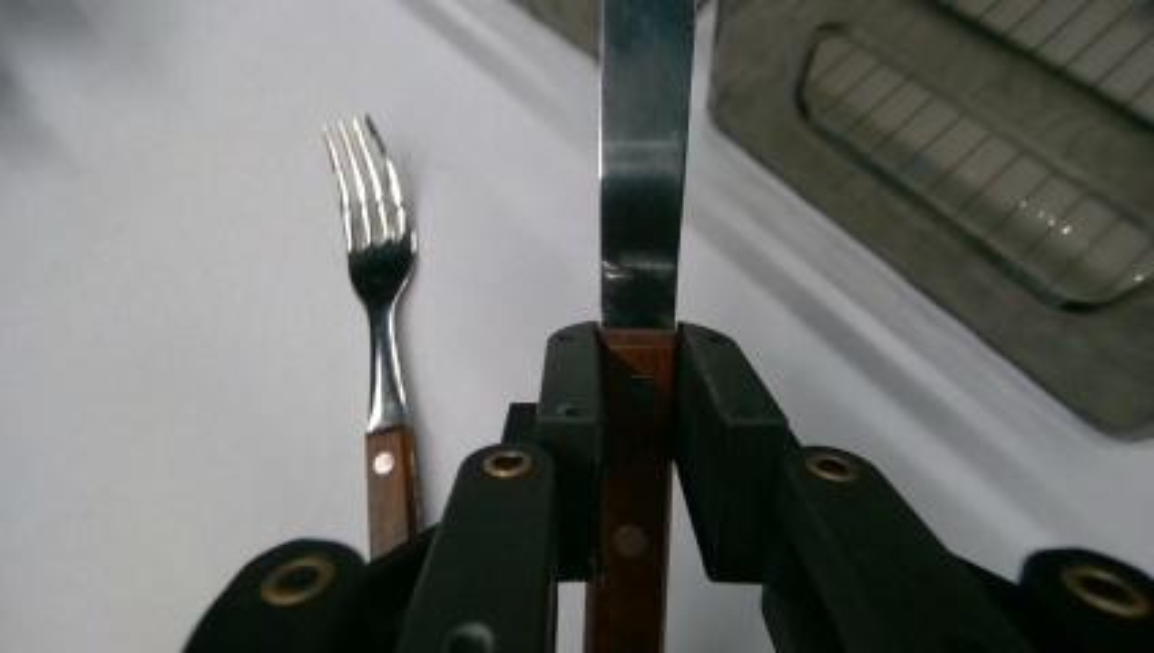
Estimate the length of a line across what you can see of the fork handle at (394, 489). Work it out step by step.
Physical span: about 1.4 cm
Endpoints: (369, 492), (418, 488)
Span in the image = sqrt((418 - 369)^2 + (492 - 488)^2) = 49 px
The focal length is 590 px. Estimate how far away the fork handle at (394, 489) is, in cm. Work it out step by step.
Distance = focal length * physical span / span in the image = 590 * 1.4 / 49 = 16.9 cm
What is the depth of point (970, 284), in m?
0.15
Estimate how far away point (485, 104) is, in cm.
21.4
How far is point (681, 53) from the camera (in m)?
0.08
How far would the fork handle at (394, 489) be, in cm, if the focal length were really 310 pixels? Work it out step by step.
Distance = focal length * physical span / span in the image = 310 * 1.4 / 49 = 8.9 cm
